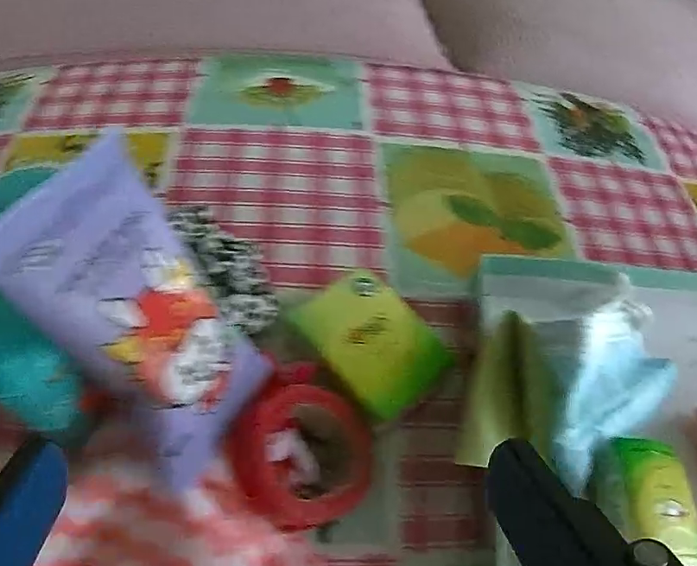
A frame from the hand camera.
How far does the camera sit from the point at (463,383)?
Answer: I'd estimate 23.9 cm.
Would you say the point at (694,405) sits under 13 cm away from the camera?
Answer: no
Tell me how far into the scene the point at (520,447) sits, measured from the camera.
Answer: Depth: 10.5 cm.
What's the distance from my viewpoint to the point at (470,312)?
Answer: Maybe 26.3 cm.
